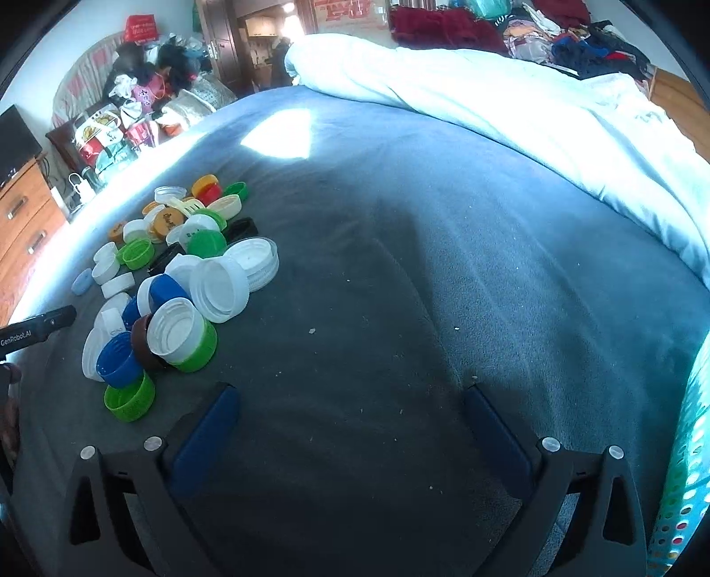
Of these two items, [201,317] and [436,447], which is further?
[201,317]

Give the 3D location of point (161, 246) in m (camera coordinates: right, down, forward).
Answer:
(-0.155, -0.049, 0.182)

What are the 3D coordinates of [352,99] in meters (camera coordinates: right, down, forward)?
(0.005, -0.460, 0.480)

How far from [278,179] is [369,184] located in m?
0.090

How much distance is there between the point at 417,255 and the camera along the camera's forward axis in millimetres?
145

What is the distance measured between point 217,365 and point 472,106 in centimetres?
44.0

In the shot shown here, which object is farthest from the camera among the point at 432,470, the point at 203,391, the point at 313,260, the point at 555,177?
the point at 555,177

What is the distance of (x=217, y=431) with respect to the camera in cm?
7.8

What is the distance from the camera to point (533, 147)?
0.245 metres

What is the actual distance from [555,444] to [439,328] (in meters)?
0.070

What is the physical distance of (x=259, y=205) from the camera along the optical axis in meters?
0.201

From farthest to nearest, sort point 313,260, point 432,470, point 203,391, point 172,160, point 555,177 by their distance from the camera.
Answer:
point 172,160
point 555,177
point 313,260
point 203,391
point 432,470

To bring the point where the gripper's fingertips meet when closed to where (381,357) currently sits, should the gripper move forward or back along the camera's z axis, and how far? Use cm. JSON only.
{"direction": "back", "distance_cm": 2.2}

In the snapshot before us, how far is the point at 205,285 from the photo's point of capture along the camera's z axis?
113mm

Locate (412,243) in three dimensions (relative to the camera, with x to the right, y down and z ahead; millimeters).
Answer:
(36, -36, 152)

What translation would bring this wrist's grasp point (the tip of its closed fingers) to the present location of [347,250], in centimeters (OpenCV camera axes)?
(-0.2, -6.8, 2.2)

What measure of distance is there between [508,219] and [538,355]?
0.361ft

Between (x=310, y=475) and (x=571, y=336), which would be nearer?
(x=310, y=475)

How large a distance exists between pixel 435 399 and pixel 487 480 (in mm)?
37

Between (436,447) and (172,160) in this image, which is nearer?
(436,447)

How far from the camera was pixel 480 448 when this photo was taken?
0.078m

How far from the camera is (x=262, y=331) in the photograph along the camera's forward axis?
0.120 metres

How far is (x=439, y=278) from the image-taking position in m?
0.133

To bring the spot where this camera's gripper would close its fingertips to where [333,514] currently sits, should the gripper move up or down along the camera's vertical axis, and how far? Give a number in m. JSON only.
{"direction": "down", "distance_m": 0.032}

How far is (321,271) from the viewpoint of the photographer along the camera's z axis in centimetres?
14.2

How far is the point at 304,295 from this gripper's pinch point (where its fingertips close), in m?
0.048

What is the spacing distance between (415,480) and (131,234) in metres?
0.281
